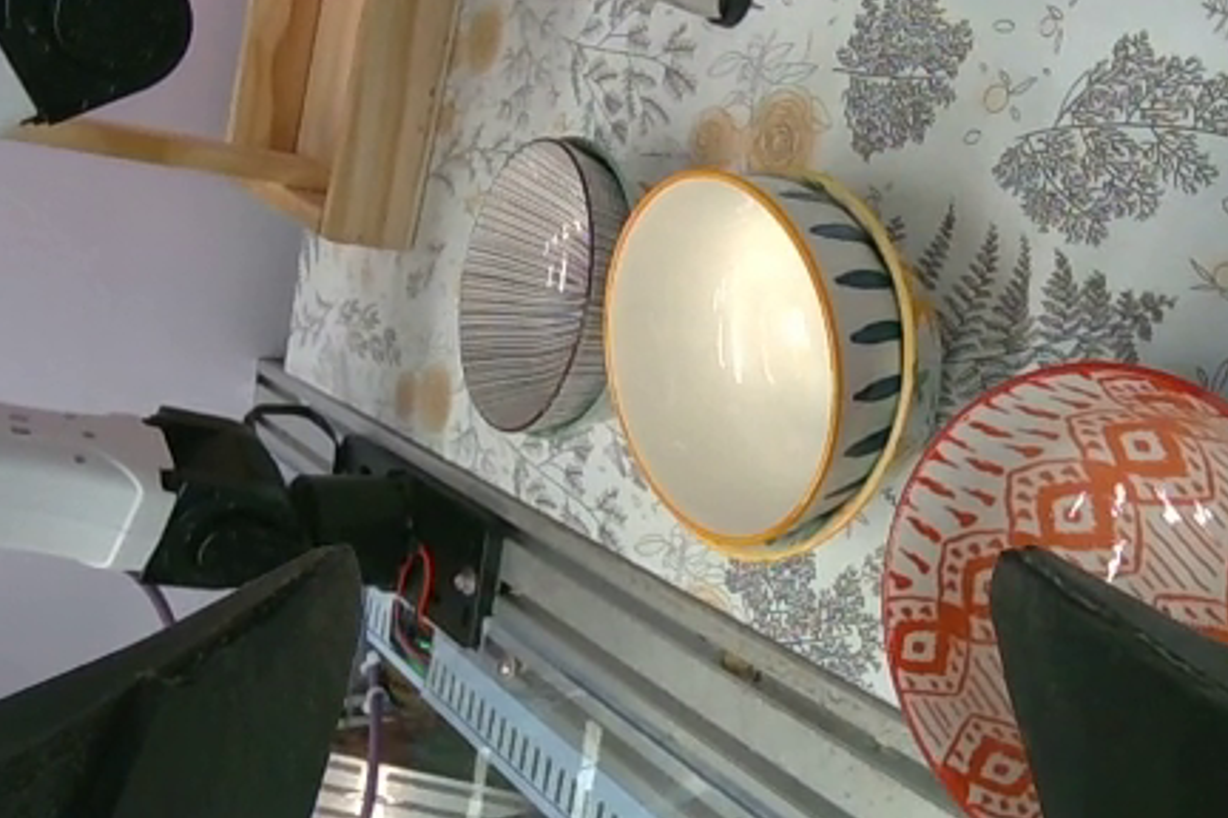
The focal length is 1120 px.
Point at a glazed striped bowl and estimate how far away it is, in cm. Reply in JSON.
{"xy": [550, 220], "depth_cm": 46.9}
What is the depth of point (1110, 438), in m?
0.281
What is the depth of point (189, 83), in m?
0.800
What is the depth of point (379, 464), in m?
0.663
